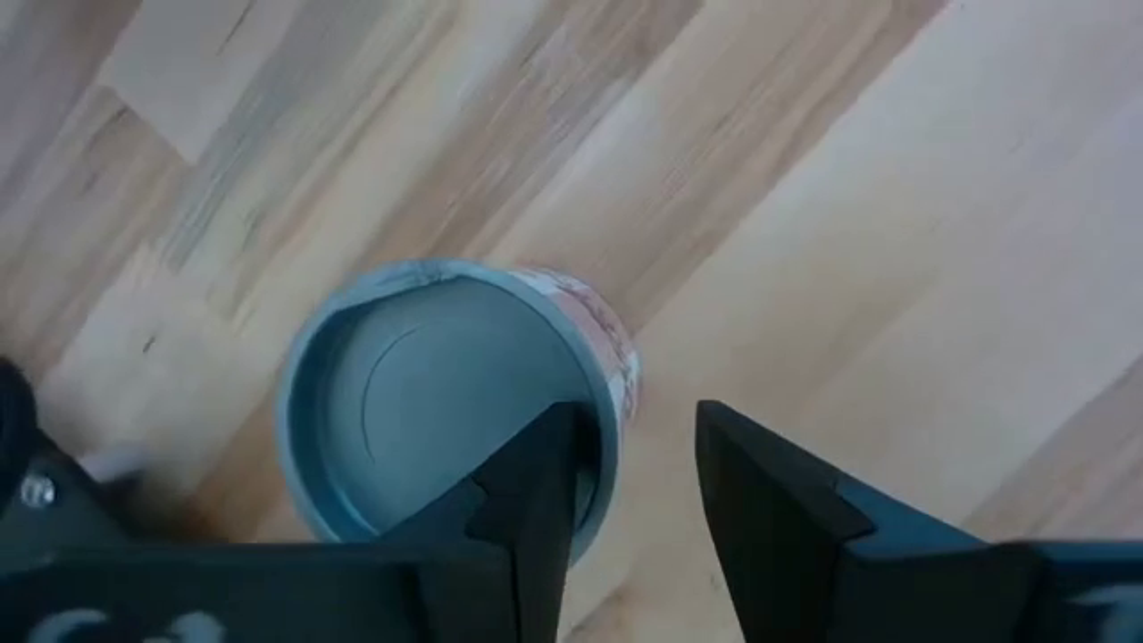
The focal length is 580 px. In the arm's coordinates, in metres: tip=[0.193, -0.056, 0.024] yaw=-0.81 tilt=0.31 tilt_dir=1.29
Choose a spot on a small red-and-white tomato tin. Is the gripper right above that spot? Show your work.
Small red-and-white tomato tin: at (438, 402)
Going straight down, the gripper lands at: (630, 429)
Offset right in the picture ≈ -0.034 m
Offset up in the picture ≈ 0.006 m
Picture right, in the arm's axes = (cos(yaw), sin(yaw)) = (cos(-0.81), sin(-0.81)) = (0.689, -0.724)
Picture up, in the arm's axes = (-sin(yaw), cos(yaw)) = (0.724, 0.689)
Move = offset right * picture right + offset up * picture up = -0.034 * (0.689, -0.724) + 0.006 * (0.724, 0.689) = (-0.019, 0.029) m
Goal = tip + move = (0.193, -0.056) + (-0.019, 0.029) = (0.174, -0.027) m
Length of the move = sqrt((-0.019)^2 + 0.029^2) = 0.035 m
Lined up (within 0.02 m)? 0.035 >= 0.02, so no
